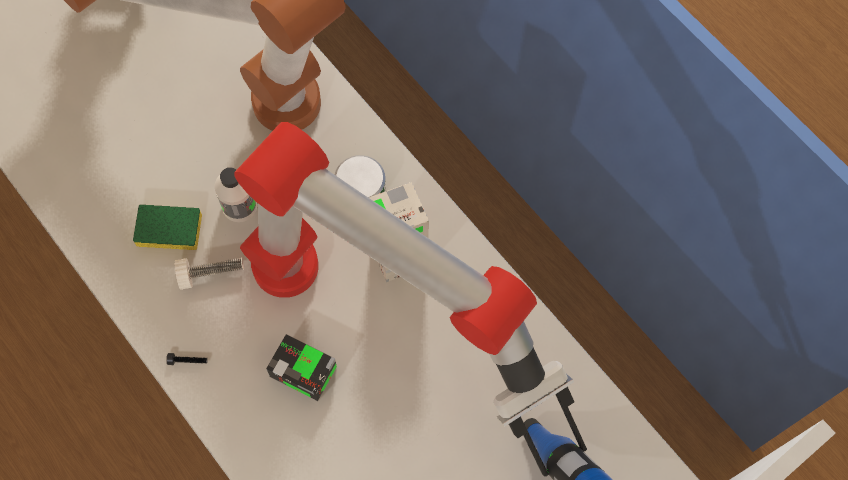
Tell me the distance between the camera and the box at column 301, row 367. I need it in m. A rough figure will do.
Approx. 1.7 m
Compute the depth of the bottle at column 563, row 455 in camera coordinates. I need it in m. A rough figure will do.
Approx. 1.6 m
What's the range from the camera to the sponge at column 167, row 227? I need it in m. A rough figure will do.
Approx. 1.9 m
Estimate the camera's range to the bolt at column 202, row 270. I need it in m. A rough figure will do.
Approx. 1.8 m
